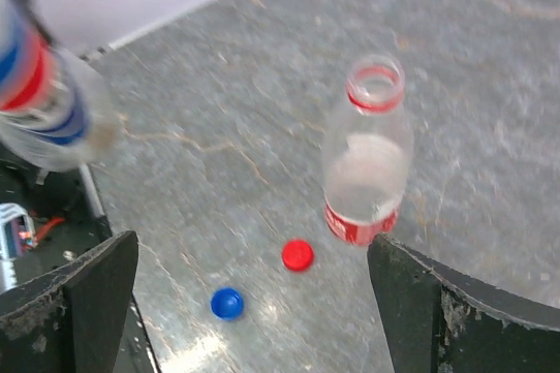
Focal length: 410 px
Moving the label @ (356,234) only sideways to close the gap with the blue cap @ (225,301), does it go left or right?
Answer:
left
Of two statements, 'the unlabelled bottle @ (368,141) is left of the centre' and 'the unlabelled bottle @ (368,141) is right of the centre', which is true, the first or the second?
Answer:
the second
Using top-left origin pixel coordinates, which of the label @ (356,234) or the blue cap @ (225,301) has the minimum vertical coordinate?
Answer:
the label
Does the unlabelled bottle @ (368,141) fail to be farther from the lens than the blue cap @ (225,301)?
Answer:
yes
Suppose the picture is reflected across a vertical line. Would the blue cap @ (225,301) then sit to the right or left of the label @ (356,234)?
Answer:
right
To crop the unlabelled bottle @ (368,141) out of the photo while keeping the blue cap @ (225,301), which edge should you trim from: top or bottom?
Answer:
top
